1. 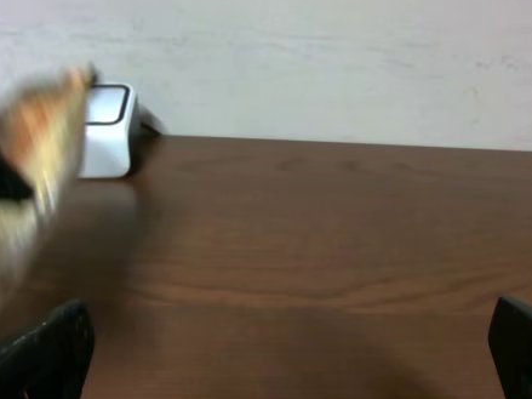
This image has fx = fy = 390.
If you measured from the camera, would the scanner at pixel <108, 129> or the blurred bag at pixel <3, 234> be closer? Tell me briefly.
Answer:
Pretty sure it's the blurred bag.
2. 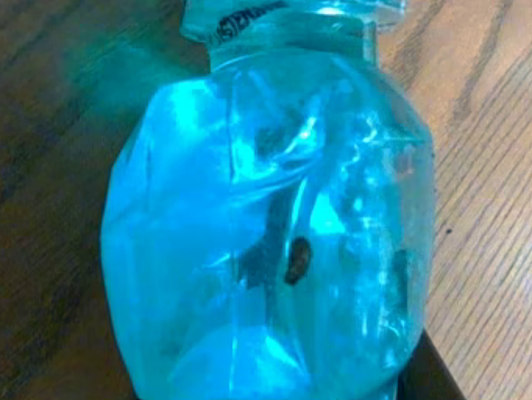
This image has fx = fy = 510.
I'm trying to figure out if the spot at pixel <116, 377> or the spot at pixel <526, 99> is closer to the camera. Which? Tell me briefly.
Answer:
That would be the spot at pixel <116, 377>.
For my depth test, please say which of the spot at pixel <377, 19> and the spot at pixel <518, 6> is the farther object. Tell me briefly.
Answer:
Probably the spot at pixel <518, 6>.
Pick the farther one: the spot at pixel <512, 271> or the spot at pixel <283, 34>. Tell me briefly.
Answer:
The spot at pixel <512, 271> is further away.
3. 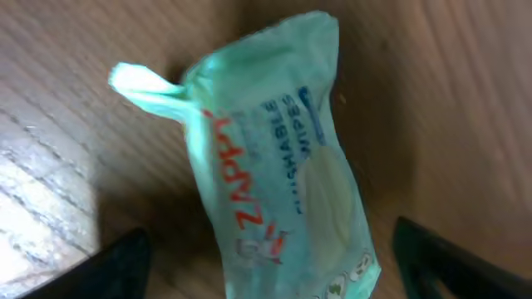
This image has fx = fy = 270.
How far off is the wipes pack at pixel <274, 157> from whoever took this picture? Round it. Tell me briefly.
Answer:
That's 7 centimetres.
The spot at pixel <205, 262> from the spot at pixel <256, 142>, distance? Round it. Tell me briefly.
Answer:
I get 6 centimetres.
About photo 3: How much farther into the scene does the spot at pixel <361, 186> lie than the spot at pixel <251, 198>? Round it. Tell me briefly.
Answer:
By about 6 centimetres.
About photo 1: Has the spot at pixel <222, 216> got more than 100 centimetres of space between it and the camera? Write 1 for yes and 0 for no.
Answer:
0
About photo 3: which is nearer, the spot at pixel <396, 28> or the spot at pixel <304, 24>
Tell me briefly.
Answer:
The closer one is the spot at pixel <304, 24>.
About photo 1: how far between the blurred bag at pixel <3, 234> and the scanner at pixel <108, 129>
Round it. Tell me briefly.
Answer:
About 27 centimetres apart.
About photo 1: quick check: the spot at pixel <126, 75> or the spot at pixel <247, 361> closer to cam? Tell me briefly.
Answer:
Pretty sure it's the spot at pixel <247, 361>.
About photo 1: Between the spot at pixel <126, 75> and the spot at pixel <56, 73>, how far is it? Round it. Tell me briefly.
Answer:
It's about 10 centimetres.
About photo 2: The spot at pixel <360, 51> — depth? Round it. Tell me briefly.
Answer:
It's 7 centimetres away.
